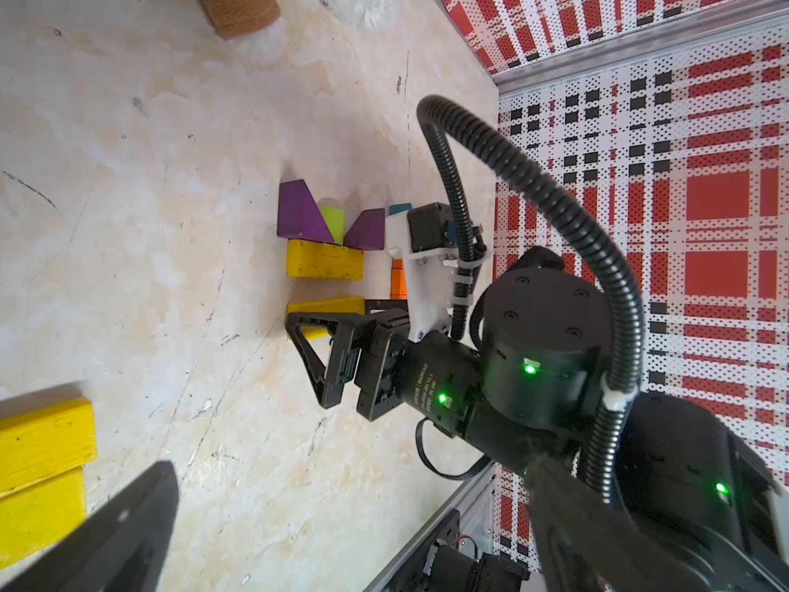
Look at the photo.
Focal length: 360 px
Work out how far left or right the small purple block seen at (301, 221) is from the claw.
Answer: 39 millimetres left
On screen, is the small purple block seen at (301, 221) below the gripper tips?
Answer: no
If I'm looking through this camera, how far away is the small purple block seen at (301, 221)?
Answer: 282 millimetres
